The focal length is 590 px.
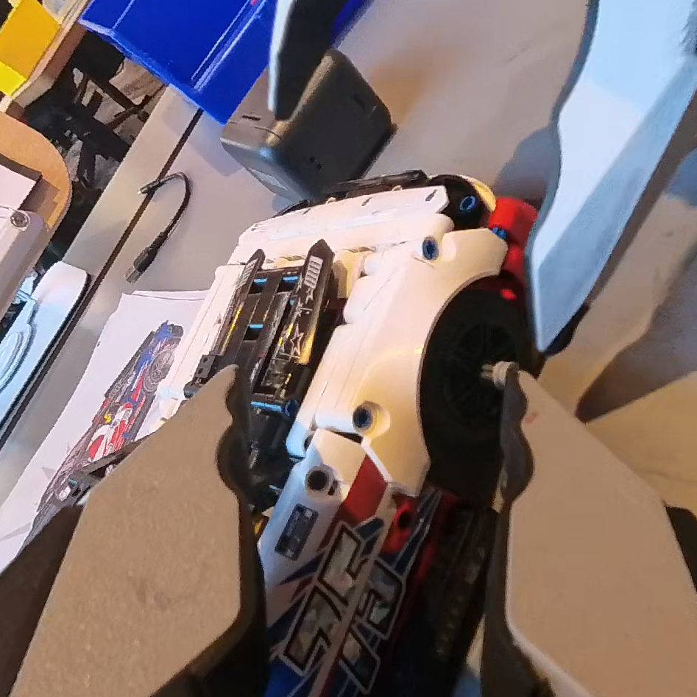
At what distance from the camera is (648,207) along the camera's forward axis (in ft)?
0.401

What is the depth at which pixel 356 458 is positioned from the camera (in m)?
0.140

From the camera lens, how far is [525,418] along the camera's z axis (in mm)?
108

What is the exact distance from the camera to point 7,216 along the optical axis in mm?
487

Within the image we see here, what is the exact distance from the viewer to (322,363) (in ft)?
0.518

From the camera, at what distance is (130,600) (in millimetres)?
73

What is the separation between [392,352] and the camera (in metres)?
0.145

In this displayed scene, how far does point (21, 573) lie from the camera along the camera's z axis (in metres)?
0.078
